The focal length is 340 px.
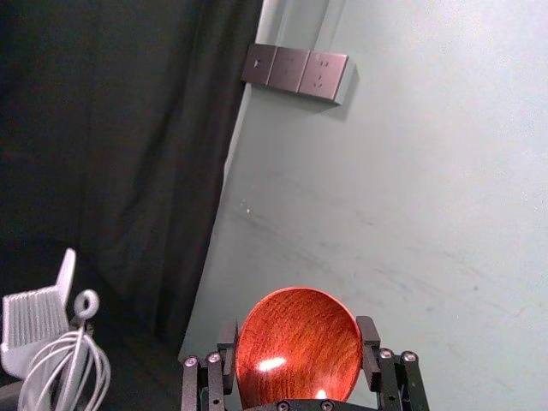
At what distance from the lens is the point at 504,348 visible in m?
0.523

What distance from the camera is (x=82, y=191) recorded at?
0.727 metres

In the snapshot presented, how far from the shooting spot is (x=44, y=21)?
0.573 m

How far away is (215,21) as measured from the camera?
729mm

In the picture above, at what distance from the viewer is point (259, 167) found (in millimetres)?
817

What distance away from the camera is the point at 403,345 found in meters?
0.615

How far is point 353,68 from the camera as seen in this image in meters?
0.662

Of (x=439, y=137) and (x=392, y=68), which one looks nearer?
(x=439, y=137)

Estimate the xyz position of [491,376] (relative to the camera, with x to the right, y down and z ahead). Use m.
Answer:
(0.348, 0.272, 0.534)

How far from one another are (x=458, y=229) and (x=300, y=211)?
31.4cm

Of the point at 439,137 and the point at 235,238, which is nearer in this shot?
the point at 439,137

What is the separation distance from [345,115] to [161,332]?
2.463 feet

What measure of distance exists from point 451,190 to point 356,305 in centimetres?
28.1

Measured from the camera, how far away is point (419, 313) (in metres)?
0.599

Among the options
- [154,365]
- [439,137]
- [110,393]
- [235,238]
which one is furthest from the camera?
[235,238]

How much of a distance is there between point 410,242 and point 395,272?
2.51 inches

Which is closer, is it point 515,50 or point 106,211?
point 515,50

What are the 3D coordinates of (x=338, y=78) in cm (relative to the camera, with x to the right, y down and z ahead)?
(12.5, -24.7, 64.7)

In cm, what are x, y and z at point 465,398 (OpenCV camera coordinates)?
(31.9, 32.0, 55.5)

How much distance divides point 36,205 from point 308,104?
607 mm

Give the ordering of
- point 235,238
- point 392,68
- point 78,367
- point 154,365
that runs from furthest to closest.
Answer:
point 235,238
point 392,68
point 154,365
point 78,367

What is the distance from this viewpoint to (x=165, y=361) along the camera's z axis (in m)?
0.522

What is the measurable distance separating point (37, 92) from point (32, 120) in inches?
2.05
